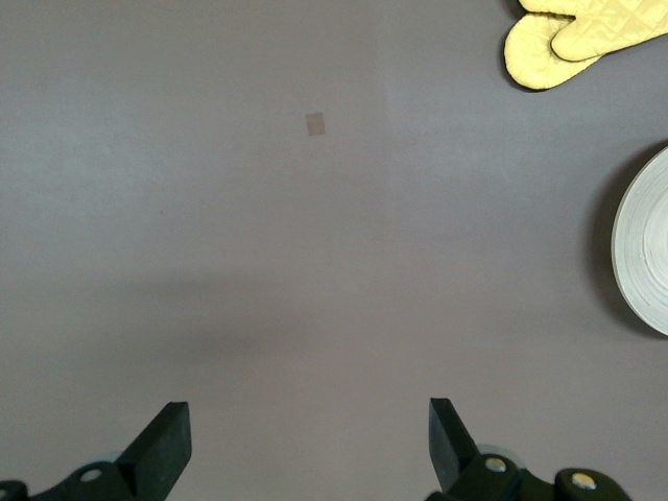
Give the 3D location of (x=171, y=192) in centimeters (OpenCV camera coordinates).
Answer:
(-23.3, -8.8, 56.7)

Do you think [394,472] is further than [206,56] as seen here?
Yes

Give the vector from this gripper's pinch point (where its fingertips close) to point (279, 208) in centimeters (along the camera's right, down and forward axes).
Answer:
(-7.1, -12.8, 40.4)

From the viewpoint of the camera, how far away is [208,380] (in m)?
0.60

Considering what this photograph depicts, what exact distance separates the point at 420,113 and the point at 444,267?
218mm

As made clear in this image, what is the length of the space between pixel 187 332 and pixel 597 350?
610mm

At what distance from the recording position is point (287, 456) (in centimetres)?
62.0

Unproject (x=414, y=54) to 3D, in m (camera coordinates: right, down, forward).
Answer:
(0.105, -0.271, 0.545)

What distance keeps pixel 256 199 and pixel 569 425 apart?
580mm

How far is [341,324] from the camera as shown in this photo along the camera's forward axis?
0.59 m

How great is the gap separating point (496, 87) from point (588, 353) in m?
0.41

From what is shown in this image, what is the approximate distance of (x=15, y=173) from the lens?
0.56 meters

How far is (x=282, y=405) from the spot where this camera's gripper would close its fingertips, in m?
0.48

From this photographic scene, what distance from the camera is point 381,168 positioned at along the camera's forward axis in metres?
0.56

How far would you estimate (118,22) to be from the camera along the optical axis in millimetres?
539

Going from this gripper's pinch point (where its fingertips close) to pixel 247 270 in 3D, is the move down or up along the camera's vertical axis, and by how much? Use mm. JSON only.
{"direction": "up", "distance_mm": 40}

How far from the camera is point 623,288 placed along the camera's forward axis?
21.43 inches

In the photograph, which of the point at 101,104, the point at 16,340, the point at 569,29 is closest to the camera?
the point at 569,29

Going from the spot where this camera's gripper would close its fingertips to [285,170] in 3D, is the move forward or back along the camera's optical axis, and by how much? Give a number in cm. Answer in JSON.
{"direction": "forward", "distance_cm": 39.7}

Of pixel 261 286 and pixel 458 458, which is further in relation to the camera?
pixel 261 286

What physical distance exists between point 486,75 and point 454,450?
0.55m

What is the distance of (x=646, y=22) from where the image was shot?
1.720ft

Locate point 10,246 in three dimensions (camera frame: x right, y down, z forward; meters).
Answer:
(-0.470, -0.012, 0.577)

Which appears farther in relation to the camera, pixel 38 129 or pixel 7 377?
pixel 7 377

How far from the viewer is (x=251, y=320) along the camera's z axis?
59.0cm

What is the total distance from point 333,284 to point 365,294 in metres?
0.05

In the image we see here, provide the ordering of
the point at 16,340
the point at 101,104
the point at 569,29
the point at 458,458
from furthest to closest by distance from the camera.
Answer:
1. the point at 16,340
2. the point at 101,104
3. the point at 569,29
4. the point at 458,458
